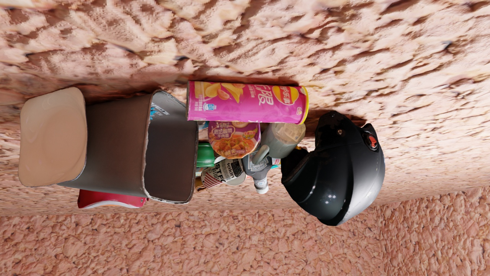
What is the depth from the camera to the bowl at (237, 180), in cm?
109.2
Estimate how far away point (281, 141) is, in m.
0.76
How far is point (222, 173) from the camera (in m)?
1.01
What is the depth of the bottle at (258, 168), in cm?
93.0
